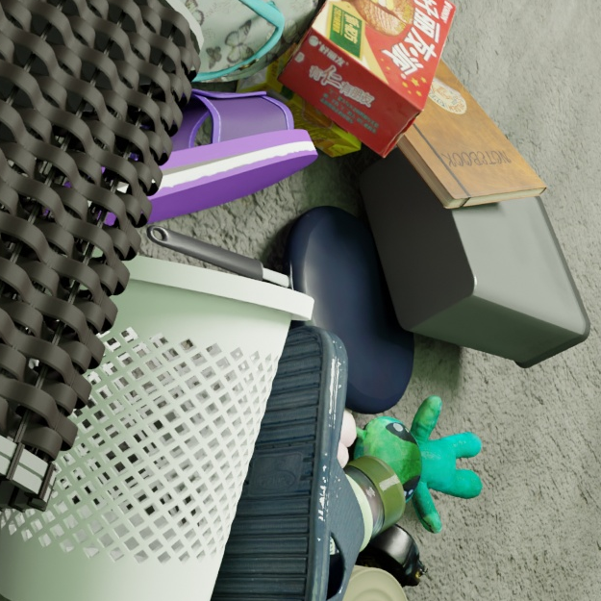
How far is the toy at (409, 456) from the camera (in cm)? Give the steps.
Edge pixels: (385, 416), (466, 498)
Real size across the line of sight ~ 11.2 cm
Size in the image = sqrt((466 - 385)**2 + (498 - 416)**2) = 115 px
Focal length ~ 880 px
Distance from the camera = focal length * real size / size in the image = 880 * 11.2 / 115 = 85.7 cm
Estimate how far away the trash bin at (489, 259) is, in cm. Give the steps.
Edge pixels: (362, 174), (587, 336)
Real size across the line of sight ~ 28.5 cm
Size in the image = sqrt((587 - 362)**2 + (336 - 174)**2) = 277 px
Distance from the camera = focal length * real size / size in the image = 880 * 28.5 / 277 = 90.5 cm
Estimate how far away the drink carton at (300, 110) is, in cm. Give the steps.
Edge pixels: (280, 55), (346, 155)
Real size across the line of sight ~ 11.0 cm
Size in the image = sqrt((346 - 280)**2 + (155 - 55)**2) = 120 px
Distance from the camera = focal length * real size / size in the image = 880 * 11.0 / 120 = 80.7 cm
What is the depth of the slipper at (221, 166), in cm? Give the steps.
Edge pixels: (149, 200), (316, 150)
Real size across the line of sight ~ 12.6 cm
Size in the image = sqrt((316 - 149)**2 + (200 - 150)**2) = 174 px
Distance from the camera = focal length * real size / size in the image = 880 * 12.6 / 174 = 63.7 cm
